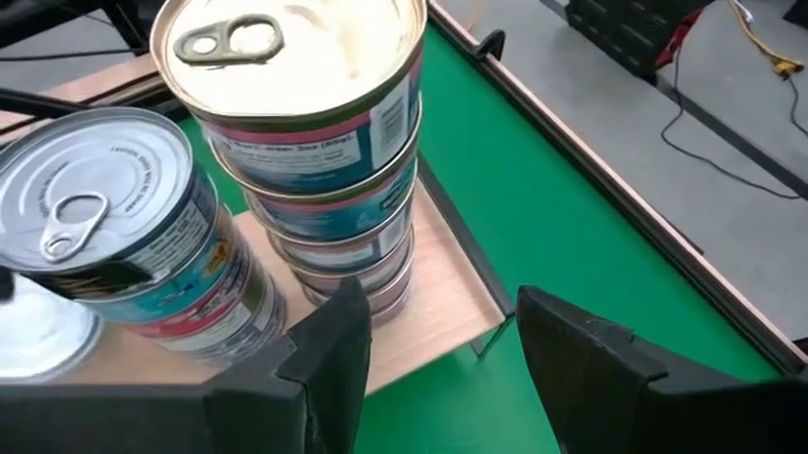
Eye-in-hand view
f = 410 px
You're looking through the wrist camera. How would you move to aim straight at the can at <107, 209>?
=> 13.5 cm to the left, 0.5 cm up
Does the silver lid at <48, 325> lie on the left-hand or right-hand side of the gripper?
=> left
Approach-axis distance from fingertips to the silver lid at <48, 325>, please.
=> approx. 13.7 cm
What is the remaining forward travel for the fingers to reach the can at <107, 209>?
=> approx. 6.2 cm
